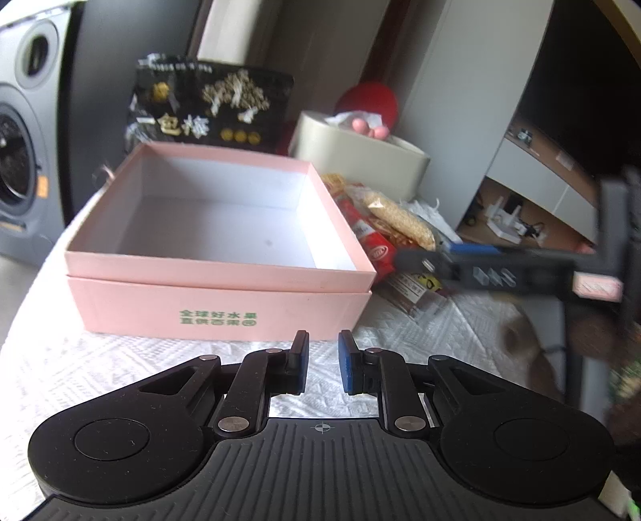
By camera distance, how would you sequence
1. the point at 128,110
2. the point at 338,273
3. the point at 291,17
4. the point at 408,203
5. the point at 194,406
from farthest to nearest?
the point at 291,17, the point at 408,203, the point at 128,110, the point at 338,273, the point at 194,406

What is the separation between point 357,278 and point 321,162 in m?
0.301

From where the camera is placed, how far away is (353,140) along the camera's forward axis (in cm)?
42.5

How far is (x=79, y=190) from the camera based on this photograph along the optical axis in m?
0.580

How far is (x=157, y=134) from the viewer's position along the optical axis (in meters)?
0.350

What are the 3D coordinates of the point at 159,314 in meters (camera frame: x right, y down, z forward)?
(-0.099, 0.031, 0.163)

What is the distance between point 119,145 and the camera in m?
0.531

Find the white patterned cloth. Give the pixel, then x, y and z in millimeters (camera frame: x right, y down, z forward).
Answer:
(461, 328), at (148, 67, 288)

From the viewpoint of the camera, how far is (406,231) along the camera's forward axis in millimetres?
336

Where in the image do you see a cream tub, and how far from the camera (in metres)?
(360, 167), 0.457 metres

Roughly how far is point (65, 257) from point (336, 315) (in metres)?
0.180

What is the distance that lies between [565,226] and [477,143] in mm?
1283

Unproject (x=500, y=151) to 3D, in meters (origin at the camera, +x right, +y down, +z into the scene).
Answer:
(0.755, -0.476, 1.034)

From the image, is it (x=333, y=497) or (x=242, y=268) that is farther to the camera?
(x=242, y=268)

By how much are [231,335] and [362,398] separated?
0.328ft

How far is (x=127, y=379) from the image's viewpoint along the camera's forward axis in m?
0.146

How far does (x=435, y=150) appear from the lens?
40.70 inches

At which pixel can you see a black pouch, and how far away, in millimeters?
(212, 110), 365 millimeters

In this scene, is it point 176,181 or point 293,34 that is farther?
point 293,34

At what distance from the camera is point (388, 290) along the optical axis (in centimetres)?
29.1

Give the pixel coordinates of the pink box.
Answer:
(218, 256)
